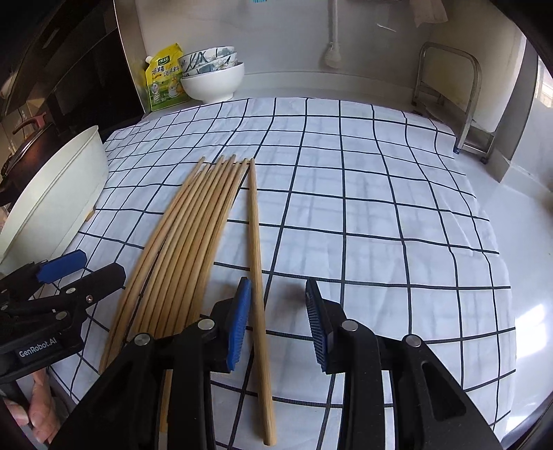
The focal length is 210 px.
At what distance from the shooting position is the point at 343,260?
139 millimetres

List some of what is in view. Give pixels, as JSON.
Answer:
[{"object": "basin", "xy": [69, 180]}]

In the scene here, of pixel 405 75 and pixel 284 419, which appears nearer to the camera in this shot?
pixel 284 419

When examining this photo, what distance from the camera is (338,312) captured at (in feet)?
0.287

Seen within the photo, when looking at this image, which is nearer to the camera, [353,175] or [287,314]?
[287,314]

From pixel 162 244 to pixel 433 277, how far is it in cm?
21.1

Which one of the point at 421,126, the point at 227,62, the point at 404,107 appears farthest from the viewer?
the point at 404,107

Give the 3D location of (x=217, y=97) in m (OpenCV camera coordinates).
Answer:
(-0.120, -0.277, 0.348)

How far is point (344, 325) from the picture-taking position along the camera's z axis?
0.076 m

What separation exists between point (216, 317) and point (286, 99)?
29.4cm

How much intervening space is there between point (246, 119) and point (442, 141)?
0.284 m

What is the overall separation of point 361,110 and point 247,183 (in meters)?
0.190

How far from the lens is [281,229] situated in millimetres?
158

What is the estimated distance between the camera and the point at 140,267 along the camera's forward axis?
142 millimetres

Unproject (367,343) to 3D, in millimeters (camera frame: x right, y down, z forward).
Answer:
(33, 39, 65)

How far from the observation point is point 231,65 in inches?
11.83

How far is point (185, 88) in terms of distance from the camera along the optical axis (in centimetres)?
31.7

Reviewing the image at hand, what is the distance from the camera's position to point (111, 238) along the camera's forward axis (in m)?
0.167
